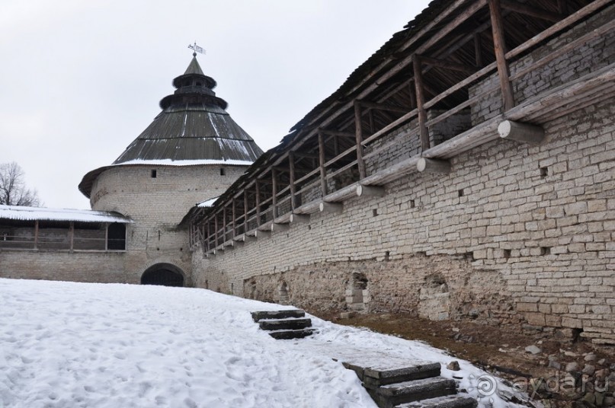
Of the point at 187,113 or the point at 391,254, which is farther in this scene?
the point at 187,113

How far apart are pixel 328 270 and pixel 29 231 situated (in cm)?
2207

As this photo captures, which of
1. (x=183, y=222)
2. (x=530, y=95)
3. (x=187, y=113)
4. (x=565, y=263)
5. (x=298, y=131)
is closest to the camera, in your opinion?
(x=565, y=263)

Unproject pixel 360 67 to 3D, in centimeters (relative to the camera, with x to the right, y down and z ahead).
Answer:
(97, -248, 803)

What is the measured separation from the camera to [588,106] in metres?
5.36

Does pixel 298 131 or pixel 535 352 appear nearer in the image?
pixel 535 352

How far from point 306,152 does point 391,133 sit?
9.91 feet

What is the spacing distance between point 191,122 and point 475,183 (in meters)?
28.4

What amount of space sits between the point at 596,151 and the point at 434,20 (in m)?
2.90

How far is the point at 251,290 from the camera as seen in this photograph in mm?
15969

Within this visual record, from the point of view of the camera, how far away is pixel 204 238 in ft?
76.9

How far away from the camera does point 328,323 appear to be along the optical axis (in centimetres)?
779

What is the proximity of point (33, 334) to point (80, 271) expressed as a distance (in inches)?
886

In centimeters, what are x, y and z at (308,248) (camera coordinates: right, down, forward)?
(2, 118, 1175)

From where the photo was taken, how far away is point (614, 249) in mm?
4969

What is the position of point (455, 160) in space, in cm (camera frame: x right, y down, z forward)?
(241, -72, 724)

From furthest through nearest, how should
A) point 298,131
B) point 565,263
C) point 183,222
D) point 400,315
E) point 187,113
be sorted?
point 187,113
point 183,222
point 298,131
point 400,315
point 565,263

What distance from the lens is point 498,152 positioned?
21.3 feet

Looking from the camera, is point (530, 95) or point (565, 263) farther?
point (530, 95)

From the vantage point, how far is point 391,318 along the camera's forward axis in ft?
26.6

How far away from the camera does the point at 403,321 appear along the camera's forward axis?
7797 millimetres

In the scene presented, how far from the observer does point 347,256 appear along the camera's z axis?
32.6 feet

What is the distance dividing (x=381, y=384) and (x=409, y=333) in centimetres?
285
